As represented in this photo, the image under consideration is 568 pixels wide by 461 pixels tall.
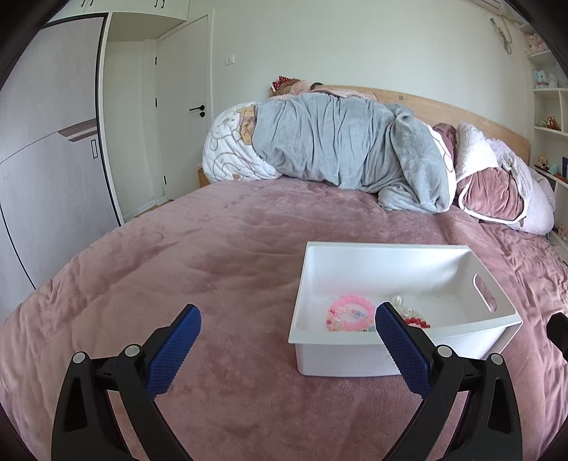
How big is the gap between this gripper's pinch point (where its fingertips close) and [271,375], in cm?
16.2

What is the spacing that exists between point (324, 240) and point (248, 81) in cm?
150.8

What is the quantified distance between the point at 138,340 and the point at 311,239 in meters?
0.431

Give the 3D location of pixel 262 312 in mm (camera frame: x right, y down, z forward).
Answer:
(-37, 106, 330)

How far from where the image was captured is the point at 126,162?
5.543ft

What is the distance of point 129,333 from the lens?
25.5cm

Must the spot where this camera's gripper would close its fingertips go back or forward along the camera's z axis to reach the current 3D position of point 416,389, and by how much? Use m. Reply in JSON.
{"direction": "back", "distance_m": 0.071}

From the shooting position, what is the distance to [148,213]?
1.866 ft

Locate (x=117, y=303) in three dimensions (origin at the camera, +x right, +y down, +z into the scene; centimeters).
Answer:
(-30.6, 10.7, 29.8)

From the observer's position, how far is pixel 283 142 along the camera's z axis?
80.1cm

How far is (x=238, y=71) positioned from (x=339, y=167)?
50.93 inches

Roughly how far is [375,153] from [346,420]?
0.815 meters

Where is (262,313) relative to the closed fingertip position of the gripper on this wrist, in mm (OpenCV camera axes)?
(-37, 73, 197)

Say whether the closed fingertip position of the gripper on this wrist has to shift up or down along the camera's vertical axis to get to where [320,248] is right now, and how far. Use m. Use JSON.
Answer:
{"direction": "up", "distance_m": 0.030}

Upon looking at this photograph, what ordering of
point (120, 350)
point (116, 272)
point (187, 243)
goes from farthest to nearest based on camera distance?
point (187, 243)
point (116, 272)
point (120, 350)

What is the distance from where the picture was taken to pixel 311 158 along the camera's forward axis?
815 mm

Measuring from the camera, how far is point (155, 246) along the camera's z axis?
1.489 ft

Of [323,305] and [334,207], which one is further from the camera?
[334,207]

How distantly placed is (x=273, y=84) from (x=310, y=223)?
1.189 m

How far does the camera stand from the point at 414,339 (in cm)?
7.4

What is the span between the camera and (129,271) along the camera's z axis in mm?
375

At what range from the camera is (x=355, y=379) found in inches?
8.75

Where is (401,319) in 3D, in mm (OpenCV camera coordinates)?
(55, 36, 89)

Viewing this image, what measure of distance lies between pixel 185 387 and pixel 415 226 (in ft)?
2.082

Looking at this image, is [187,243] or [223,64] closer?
[187,243]

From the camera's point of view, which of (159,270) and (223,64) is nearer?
(159,270)

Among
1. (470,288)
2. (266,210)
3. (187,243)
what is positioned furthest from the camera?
(266,210)
